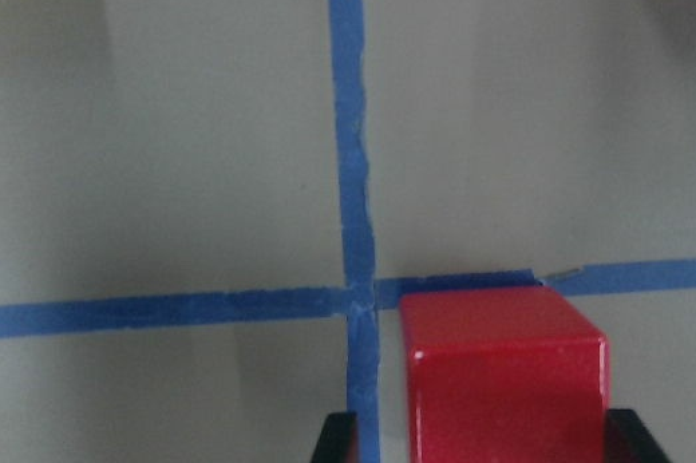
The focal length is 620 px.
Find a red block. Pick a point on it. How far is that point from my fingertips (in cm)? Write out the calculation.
Where the fingertips would meet: at (478, 441), depth ≈ 16.0 cm
Red block: at (505, 363), depth ≈ 14.8 cm
Ahead = object depth - fingertip depth = 14.8 - 16.0 = -1.2 cm
Right of the fingertips ≈ 0.5 cm
Down from the fingertips ≈ -2.3 cm
Total distance = √(ahead² + right² + down²) = √((-1.2)² + 0.5² + (-2.3)²) = 2.6 cm
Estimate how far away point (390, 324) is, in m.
0.194
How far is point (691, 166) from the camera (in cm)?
19.7
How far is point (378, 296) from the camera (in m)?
0.193
